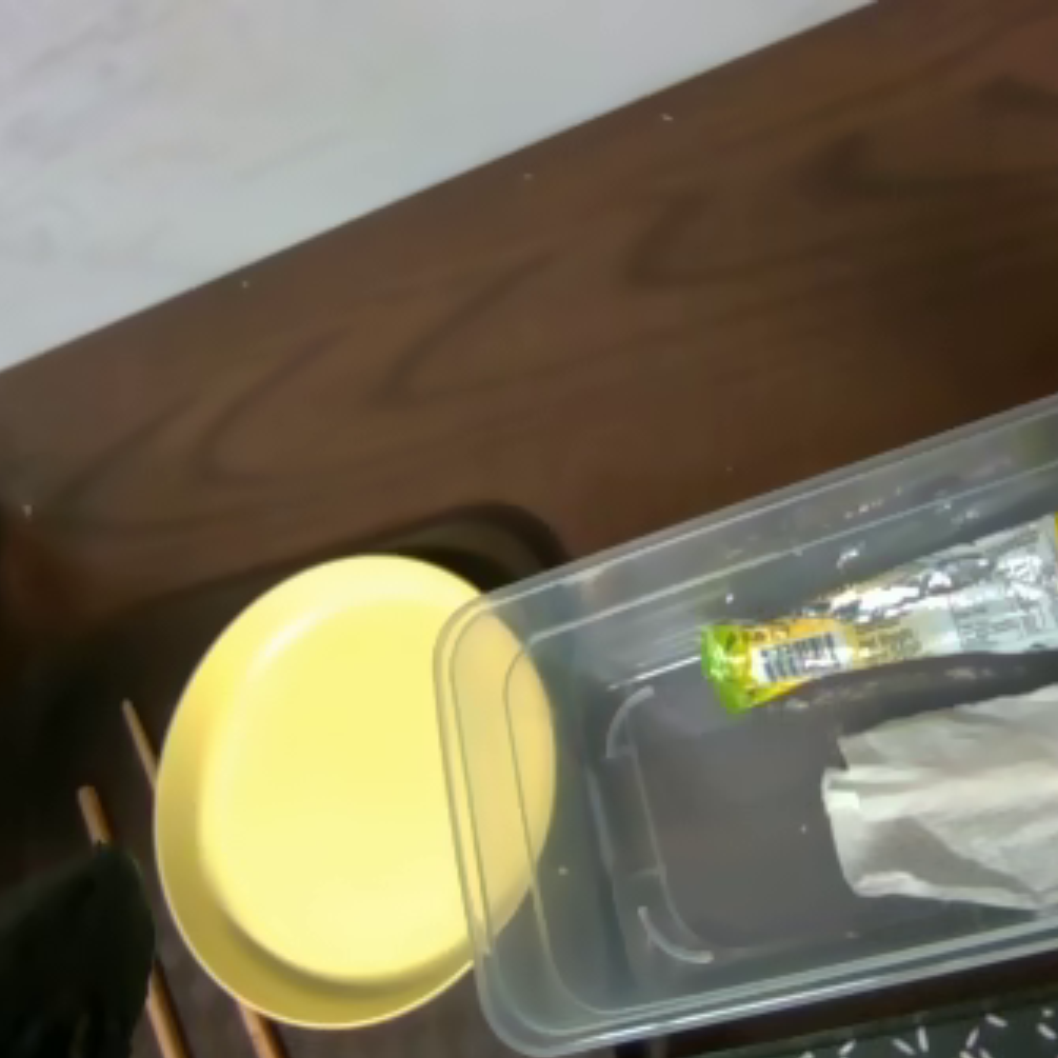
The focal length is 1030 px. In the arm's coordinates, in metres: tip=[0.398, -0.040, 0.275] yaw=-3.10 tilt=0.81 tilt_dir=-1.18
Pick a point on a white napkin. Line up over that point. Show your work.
White napkin: pixel (1034, 800)
Going straight down, the gripper lands at: (924, 918)
Offset right in the image ≈ 0.039 m
Offset up in the image ≈ 0.035 m
Image right, in the arm's axes = (cos(yaw), sin(yaw)) = (cos(-3.10), sin(-3.10)) = (-0.999, -0.042)
Image up, in the arm's axes = (-sin(yaw), cos(yaw)) = (0.042, -0.999)
Move = offset right × image right + offset up × image up = 0.039 × (-0.999, -0.042) + 0.035 × (0.042, -0.999) = (-0.037, -0.037) m
New position = tip + move = (0.398, -0.040) + (-0.037, -0.037) = (0.361, -0.077) m
Distance to move = √((-0.037)² + (-0.037)²) = 0.052 m
Lined up already (within 0.02 m)? 0.052 ≥ 0.02, so no
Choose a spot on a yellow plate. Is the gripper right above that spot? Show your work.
Yellow plate: pixel (304, 832)
Going straight down, the gripper lands at: (924, 918)
Offset right in the image ≈ -0.252 m
Offset up in the image ≈ 0.033 m
Image right, in the arm's axes = (cos(yaw), sin(yaw)) = (cos(-3.10), sin(-3.10)) = (-0.999, -0.042)
Image up, in the arm's axes = (-sin(yaw), cos(yaw)) = (0.042, -0.999)
Move = offset right × image right + offset up × image up = -0.252 × (-0.999, -0.042) + 0.033 × (0.042, -0.999) = (0.253, -0.022) m
New position = tip + move = (0.398, -0.040) + (0.253, -0.022) = (0.651, -0.062) m
Distance to move = √(0.253² + (-0.022)²) = 0.254 m
Lined up (within 0.02 m)? 0.254 ≥ 0.02, so no
